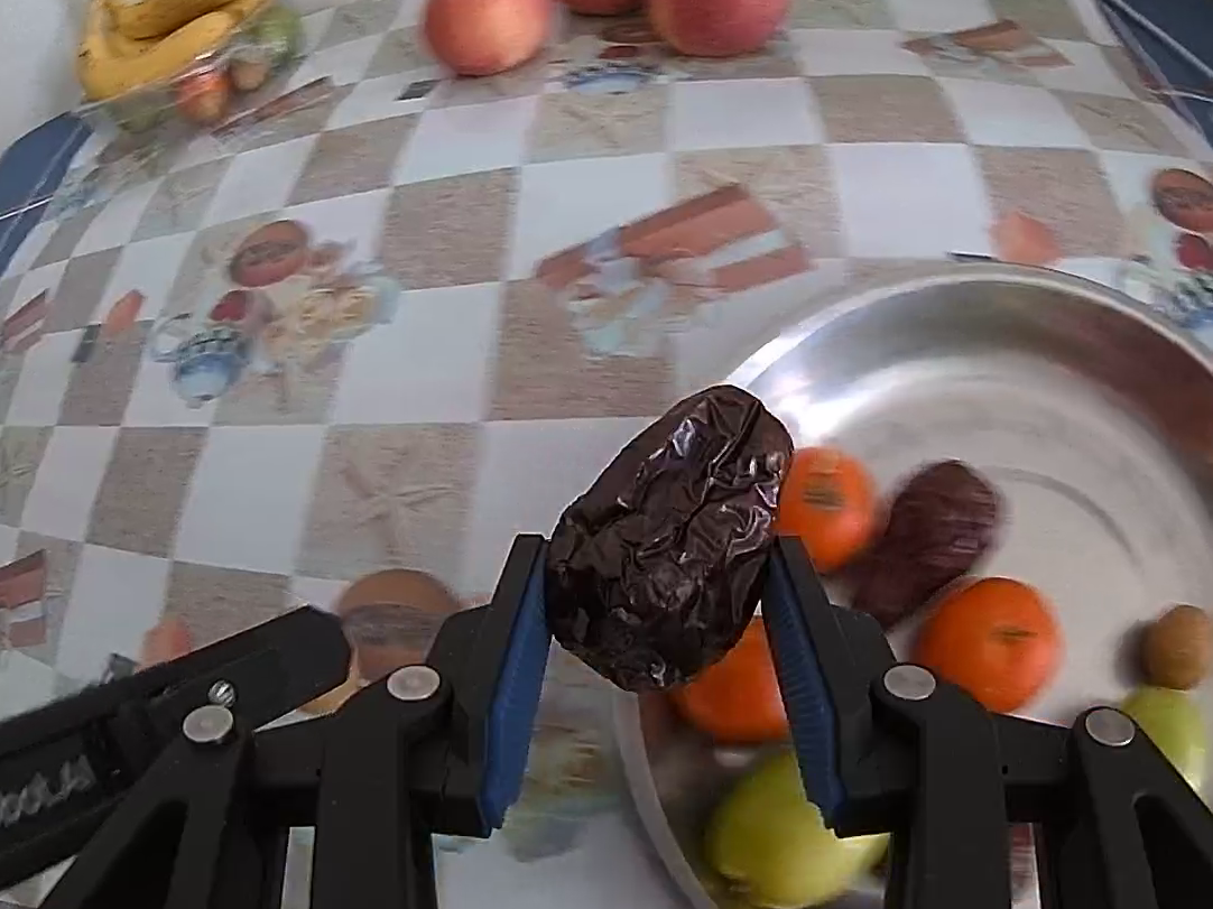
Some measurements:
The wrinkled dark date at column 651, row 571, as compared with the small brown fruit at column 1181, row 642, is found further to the left in the image.
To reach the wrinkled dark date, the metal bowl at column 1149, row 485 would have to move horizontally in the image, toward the left.
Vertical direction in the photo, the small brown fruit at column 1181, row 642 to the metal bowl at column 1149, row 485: up.
